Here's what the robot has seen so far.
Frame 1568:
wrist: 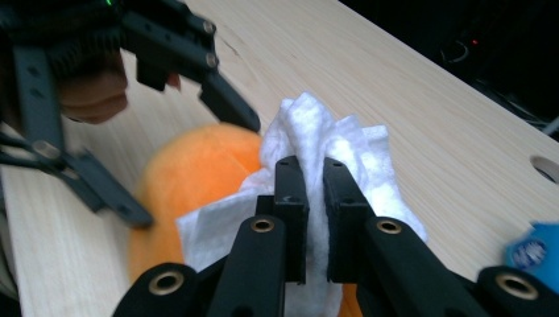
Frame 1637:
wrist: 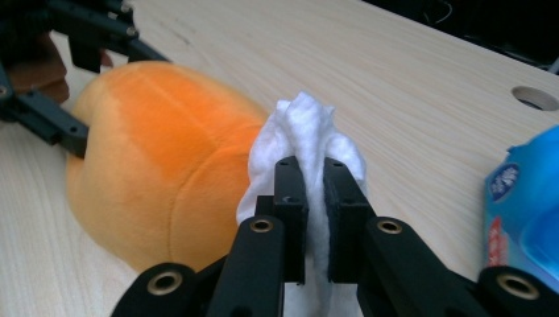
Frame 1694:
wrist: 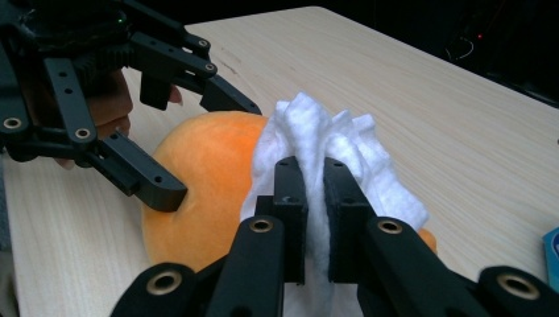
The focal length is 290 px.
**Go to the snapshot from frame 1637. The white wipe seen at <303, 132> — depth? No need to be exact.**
The photo places the white wipe seen at <303, 132> at a depth of 11 cm.

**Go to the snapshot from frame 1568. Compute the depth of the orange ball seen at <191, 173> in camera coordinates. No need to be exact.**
The depth of the orange ball seen at <191, 173> is 11 cm.

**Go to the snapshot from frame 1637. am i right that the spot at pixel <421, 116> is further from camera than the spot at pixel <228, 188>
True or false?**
true

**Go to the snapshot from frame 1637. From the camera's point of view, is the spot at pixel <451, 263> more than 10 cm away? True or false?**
true

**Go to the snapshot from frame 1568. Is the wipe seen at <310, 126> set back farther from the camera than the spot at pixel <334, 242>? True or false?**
true

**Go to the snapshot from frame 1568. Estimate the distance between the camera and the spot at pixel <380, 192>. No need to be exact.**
The spot at pixel <380, 192> is at a depth of 12 cm.

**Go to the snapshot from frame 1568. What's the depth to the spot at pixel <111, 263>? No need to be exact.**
The distance between the camera and the spot at pixel <111, 263> comes out to 19 cm.

